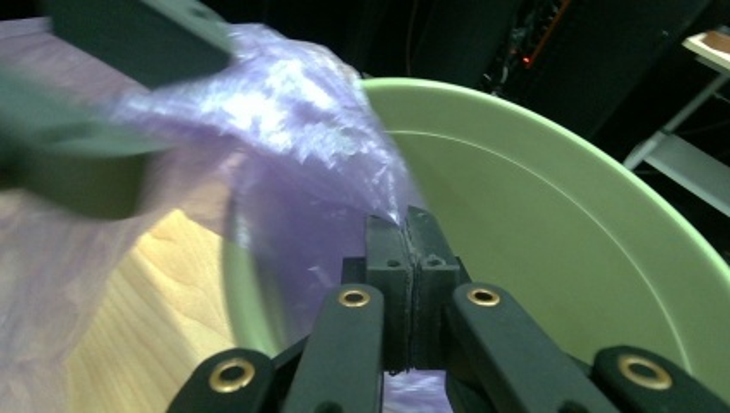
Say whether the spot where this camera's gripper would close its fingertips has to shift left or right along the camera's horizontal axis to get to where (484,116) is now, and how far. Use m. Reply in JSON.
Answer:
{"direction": "right", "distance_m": 0.064}

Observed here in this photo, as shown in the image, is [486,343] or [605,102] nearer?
[486,343]

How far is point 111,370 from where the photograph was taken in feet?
0.816

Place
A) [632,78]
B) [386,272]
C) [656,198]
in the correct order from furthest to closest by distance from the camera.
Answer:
[632,78] → [656,198] → [386,272]

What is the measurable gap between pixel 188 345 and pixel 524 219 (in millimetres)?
252

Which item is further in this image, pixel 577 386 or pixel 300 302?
pixel 300 302

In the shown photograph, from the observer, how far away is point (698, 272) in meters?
0.175

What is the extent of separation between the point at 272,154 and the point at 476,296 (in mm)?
61

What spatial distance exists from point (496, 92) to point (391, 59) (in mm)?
571

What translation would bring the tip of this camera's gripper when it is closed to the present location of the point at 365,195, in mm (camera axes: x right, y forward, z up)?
(-8, -3, 10)

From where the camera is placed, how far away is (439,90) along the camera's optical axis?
0.701 ft

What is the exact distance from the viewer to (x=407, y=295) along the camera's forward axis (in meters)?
0.079

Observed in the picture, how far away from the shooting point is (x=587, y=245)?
0.223 meters

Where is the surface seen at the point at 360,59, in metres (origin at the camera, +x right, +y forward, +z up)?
(-0.015, 1.599, 0.630)

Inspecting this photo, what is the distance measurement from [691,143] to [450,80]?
1.060 meters

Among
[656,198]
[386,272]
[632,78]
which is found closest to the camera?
[386,272]

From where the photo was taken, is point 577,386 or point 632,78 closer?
point 577,386

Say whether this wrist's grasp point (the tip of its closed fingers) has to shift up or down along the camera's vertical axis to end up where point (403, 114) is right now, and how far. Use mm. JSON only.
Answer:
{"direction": "up", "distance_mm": 60}

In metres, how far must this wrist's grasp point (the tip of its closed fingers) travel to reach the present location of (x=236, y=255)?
0.049

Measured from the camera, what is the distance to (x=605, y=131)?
152.7cm

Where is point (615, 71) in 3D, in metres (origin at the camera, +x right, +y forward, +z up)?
(0.954, 1.409, 0.513)

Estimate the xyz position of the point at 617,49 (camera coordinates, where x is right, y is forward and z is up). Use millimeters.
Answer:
(963, 1414, 600)

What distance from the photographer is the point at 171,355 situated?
0.865 ft

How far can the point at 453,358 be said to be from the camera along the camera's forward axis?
7.5 cm

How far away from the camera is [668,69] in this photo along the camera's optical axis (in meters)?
1.336

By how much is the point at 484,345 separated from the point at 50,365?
300 mm

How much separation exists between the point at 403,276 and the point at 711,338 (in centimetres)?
16.9
